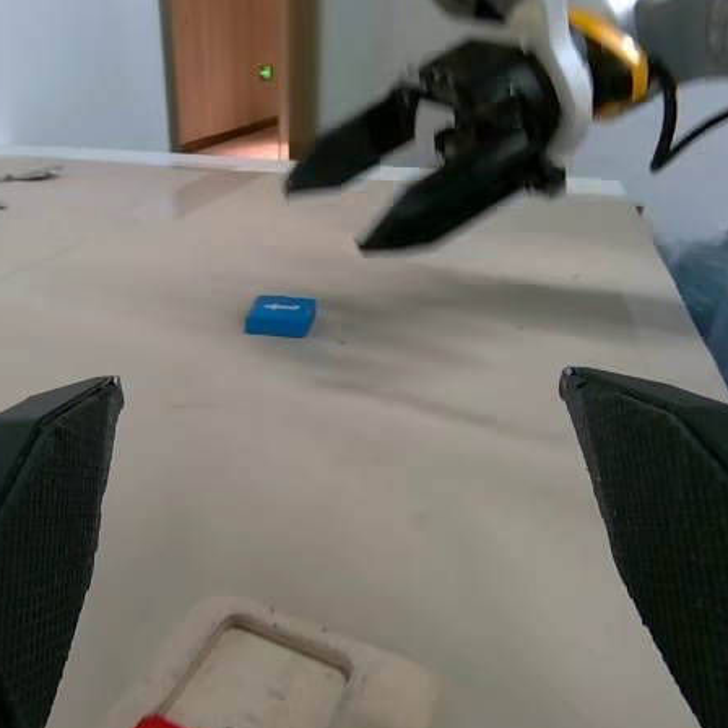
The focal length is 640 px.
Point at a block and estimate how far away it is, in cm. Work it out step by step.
Pixel: (283, 317)
Edge pixels: (250, 313), (314, 319)
Span in the image = √((314 - 250)² + (319 - 313)²) = 64 px
Real span ≈ 3.2 cm
Depth = focal length × real span / span in the image = 640 × 3.2 / 64 = 32.0 cm
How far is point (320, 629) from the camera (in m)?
0.158
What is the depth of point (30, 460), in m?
0.070
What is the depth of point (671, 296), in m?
0.374
